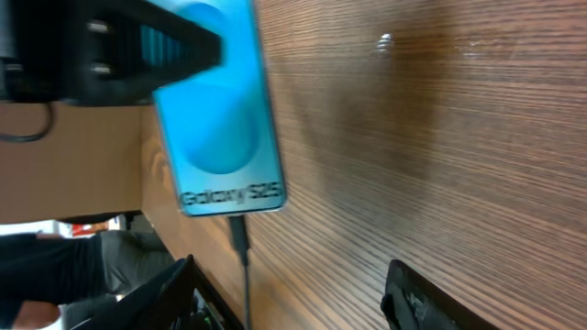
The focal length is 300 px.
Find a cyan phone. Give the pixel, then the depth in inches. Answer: x=218, y=119, 6.7 inches
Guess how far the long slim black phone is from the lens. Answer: I don't see a long slim black phone.
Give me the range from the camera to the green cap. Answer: I can't answer that: there isn't a green cap in the photo.
